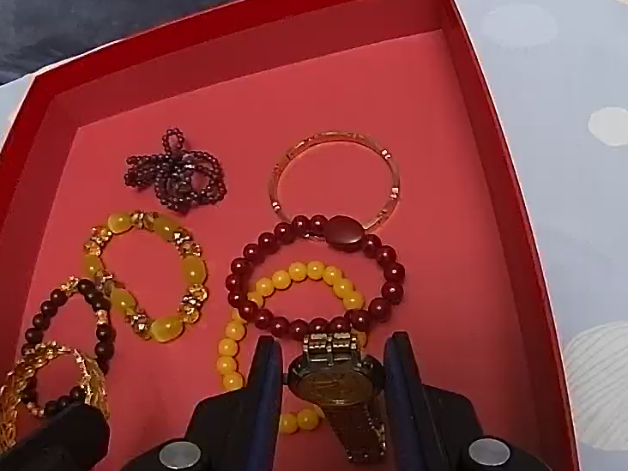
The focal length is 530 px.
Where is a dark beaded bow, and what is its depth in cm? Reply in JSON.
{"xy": [170, 170], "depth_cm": 25.5}
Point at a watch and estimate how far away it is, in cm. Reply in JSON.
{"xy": [332, 375], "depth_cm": 12.0}
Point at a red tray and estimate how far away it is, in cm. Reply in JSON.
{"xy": [365, 50], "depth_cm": 27.5}
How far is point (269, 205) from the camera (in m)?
0.236
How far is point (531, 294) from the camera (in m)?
0.145
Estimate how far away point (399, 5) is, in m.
0.256
